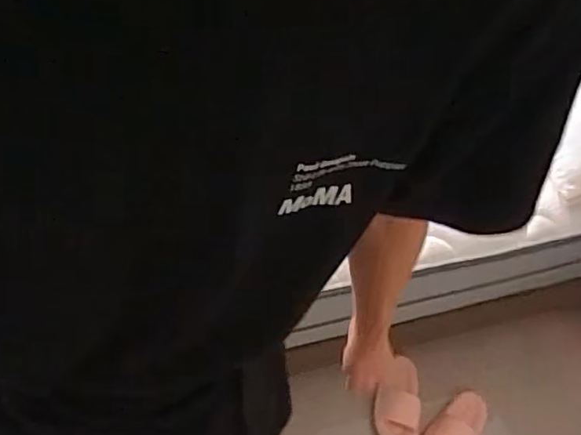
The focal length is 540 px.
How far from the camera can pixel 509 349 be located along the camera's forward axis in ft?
6.545

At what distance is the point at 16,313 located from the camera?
422 mm

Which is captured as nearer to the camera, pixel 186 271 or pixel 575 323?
pixel 186 271

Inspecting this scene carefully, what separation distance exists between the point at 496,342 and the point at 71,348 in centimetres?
182.3

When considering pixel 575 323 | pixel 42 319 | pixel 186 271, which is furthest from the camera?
pixel 575 323

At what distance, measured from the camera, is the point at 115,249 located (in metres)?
0.484

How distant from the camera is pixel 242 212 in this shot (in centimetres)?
53.4

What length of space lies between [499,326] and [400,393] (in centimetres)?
62.7

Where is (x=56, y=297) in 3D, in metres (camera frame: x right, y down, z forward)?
(-0.205, 0.070, 0.445)

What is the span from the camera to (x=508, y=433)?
1.947 m

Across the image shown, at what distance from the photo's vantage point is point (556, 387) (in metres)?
1.913

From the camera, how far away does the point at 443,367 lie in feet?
6.639

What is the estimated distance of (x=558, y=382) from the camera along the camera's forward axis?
1.914 m

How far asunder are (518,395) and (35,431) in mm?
1816

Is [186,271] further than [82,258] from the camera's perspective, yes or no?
Yes

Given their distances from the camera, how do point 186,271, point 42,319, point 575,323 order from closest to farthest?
point 42,319 → point 186,271 → point 575,323

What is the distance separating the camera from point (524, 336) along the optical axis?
77.90 inches

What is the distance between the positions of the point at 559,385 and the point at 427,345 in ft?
1.343

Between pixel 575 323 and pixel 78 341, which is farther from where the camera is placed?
pixel 575 323

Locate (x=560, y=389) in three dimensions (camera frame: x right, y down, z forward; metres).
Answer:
(0.850, 0.556, 1.908)

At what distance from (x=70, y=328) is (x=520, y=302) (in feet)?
6.069

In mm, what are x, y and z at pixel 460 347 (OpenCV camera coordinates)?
(580, 460, 2035)

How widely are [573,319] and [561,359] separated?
13.6 cm
